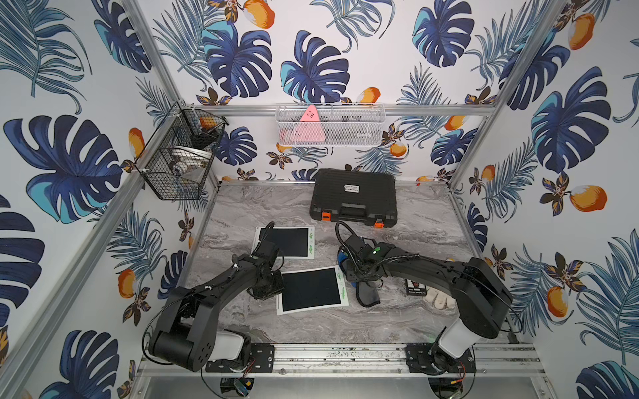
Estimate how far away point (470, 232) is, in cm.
112.0
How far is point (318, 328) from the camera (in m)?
0.821
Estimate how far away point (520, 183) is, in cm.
84.2
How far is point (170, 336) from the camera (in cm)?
43.6
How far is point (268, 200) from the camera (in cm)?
117.3
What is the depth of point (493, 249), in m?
0.981
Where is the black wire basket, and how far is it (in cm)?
(177, 163), 84.9 cm
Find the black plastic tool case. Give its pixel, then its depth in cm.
(346, 195), 110.9 cm
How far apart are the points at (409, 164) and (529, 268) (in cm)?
61.8
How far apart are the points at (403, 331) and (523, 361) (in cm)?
36.4
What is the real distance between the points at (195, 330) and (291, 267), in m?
0.541
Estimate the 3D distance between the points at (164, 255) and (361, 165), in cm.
90.6
